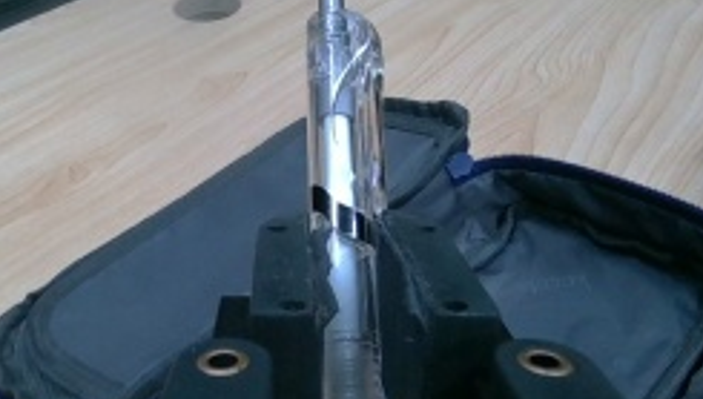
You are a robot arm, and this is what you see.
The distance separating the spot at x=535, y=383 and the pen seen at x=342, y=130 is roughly 7.6 cm.
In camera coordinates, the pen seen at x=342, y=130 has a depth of 13.3 cm.
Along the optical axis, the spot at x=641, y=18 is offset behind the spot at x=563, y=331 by 20.5 cm.
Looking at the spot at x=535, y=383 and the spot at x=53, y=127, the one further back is the spot at x=53, y=127.
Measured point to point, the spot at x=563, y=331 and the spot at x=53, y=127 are 28.9 cm apart.
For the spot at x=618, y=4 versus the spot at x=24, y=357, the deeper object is the spot at x=618, y=4.
